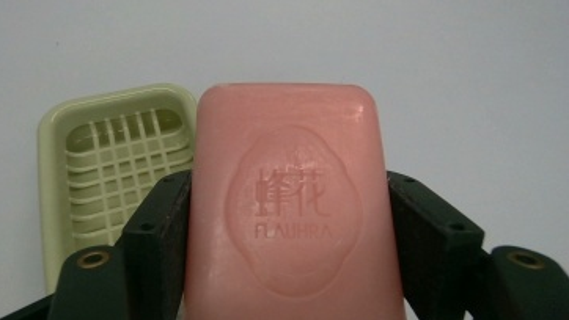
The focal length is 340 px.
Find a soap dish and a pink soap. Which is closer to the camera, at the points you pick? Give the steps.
Soap dish: pixel (115, 137), depth ≈ 19.7 cm
Pink soap: pixel (293, 297), depth ≈ 7.4 cm
Compare the depths: 7.4 < 19.7
Answer: pink soap
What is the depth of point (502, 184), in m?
0.220
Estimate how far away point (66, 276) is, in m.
0.061
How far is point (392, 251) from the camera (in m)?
0.080
